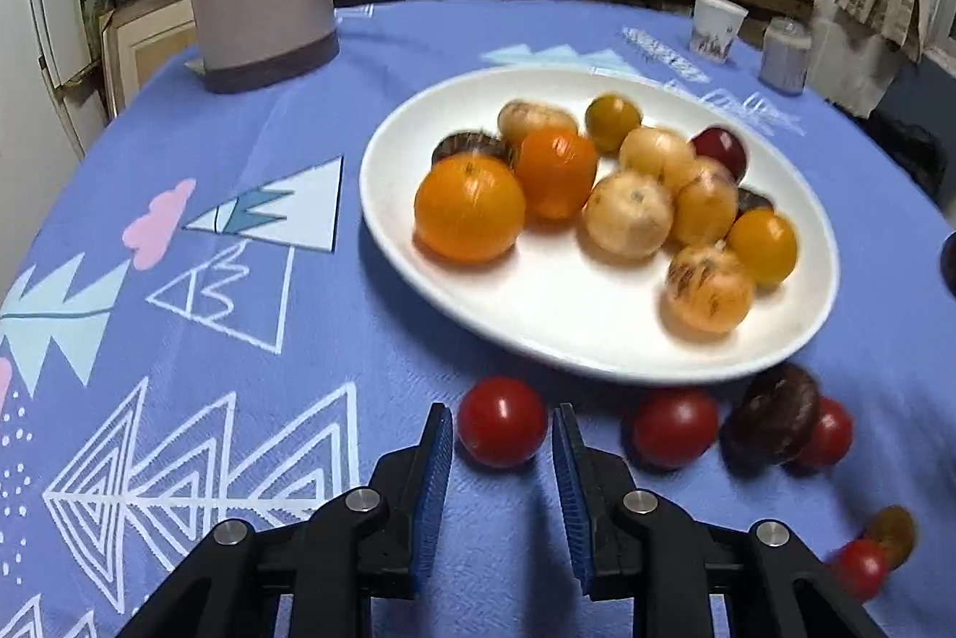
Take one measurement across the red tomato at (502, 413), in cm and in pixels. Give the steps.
Actual size ≈ 3.1 cm
Edges: (502, 376), (502, 469)
Size in pixels = 469 - 376 = 93 px
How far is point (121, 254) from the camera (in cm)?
20.3
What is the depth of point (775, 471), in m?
0.150
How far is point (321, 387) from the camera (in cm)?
16.5
